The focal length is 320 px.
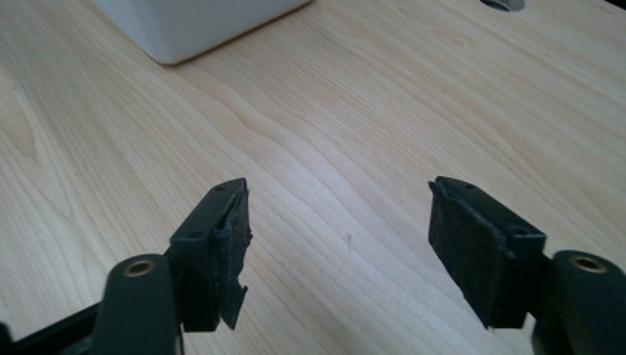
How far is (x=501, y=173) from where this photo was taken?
7.90 inches

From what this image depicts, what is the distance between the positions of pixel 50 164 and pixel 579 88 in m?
0.37

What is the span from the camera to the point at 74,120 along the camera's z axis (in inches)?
7.75

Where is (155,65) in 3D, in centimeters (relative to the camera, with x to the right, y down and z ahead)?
(-11.2, -7.9, 22.7)

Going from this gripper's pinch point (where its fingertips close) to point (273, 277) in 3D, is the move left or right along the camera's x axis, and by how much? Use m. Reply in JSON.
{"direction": "left", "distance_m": 0.028}

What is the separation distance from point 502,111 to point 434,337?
0.17m

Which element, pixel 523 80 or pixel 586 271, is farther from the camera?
pixel 523 80

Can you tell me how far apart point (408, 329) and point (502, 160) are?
0.413 ft

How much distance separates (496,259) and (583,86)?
0.27 m

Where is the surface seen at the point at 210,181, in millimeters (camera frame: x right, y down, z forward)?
(-58, 2, 182)

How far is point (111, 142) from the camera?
19.0 centimetres

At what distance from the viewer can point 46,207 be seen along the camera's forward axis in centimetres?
16.7

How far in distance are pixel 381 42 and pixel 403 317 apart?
8.17 inches

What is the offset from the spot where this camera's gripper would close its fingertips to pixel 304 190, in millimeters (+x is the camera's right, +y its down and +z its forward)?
(-13, 1, 71)

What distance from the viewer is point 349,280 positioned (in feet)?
0.52

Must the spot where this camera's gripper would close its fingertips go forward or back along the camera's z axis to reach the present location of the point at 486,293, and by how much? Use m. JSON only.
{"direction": "back", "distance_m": 0.039}

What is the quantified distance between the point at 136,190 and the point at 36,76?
122 millimetres

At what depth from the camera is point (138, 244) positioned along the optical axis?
160 millimetres

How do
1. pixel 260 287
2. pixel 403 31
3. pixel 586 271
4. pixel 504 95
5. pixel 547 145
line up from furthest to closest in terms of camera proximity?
pixel 403 31
pixel 504 95
pixel 547 145
pixel 260 287
pixel 586 271

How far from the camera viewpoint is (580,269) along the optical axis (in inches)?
2.42

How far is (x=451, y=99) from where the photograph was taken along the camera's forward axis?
0.23 metres

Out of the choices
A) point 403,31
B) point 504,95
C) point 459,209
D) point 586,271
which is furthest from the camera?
point 403,31

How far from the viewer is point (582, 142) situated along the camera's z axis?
0.22 meters

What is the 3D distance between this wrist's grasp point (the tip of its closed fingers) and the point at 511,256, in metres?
0.06

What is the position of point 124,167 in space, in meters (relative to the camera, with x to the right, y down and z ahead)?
(-0.107, -0.005, 0.182)

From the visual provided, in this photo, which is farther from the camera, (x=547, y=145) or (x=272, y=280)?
(x=547, y=145)
